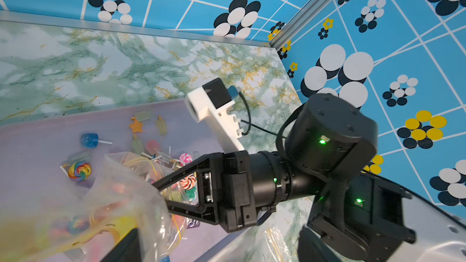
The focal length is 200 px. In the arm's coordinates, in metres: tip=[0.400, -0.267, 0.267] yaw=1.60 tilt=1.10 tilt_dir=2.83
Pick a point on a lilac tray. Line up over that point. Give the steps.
Lilac tray: pixel (20, 152)
Where the gripper would land: (120, 246)
Gap right in the image ≈ -0.142 m
Gap up in the image ≈ 0.098 m
Image right, in the arm's axes = (cos(yaw), sin(yaw)) = (cos(1.60), sin(1.60)) = (-0.029, 1.000)
Image up, in the arm's axes = (-sin(yaw), cos(yaw)) = (-1.000, -0.029)
Move = gap right × image right + gap up × image up = -0.142 × (-0.029, 1.000) + 0.098 × (-1.000, -0.029) = (-0.094, -0.145) m
Target = tip + move = (0.400, -0.267) + (-0.094, -0.145) = (0.306, -0.412) m
Distance to move = √((-0.094)² + (-0.145)²) = 0.173 m
Already lined up (within 0.02 m)? 0.173 ≥ 0.02, so no
